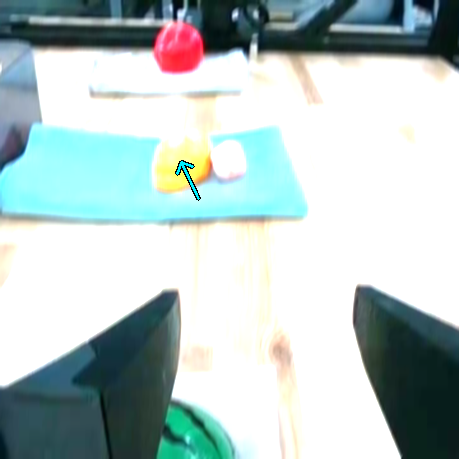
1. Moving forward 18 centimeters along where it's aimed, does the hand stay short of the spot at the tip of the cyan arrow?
Yes
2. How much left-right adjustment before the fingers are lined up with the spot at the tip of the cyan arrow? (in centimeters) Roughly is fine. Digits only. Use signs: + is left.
5
